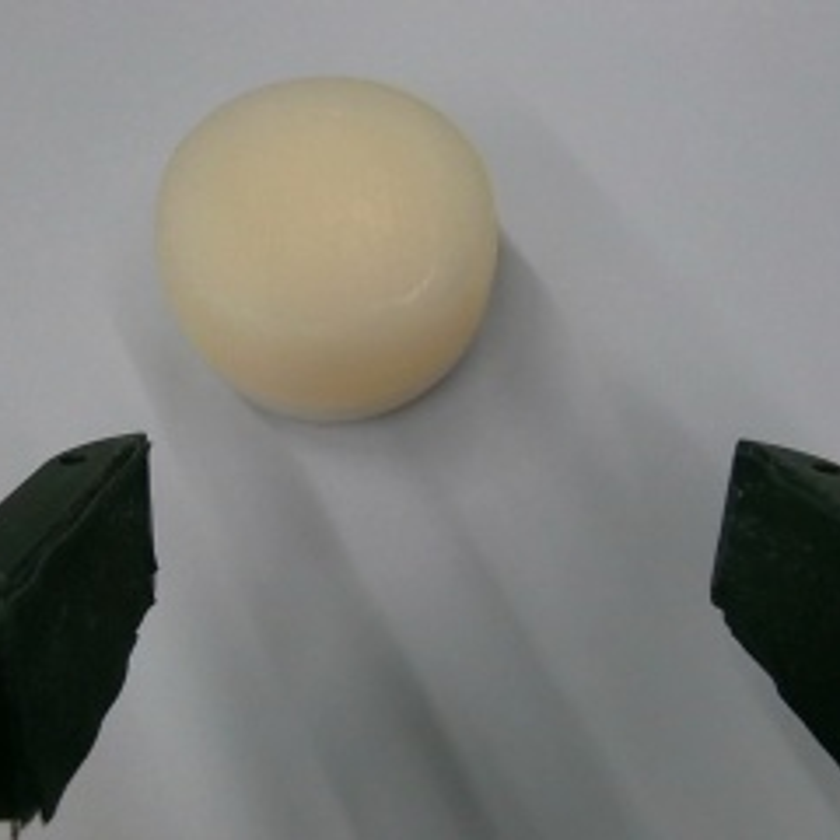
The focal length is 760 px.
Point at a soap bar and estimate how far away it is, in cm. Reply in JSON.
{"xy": [327, 225], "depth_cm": 13.1}
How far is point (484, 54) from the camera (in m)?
0.195
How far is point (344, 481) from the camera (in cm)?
15.3
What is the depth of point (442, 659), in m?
0.139
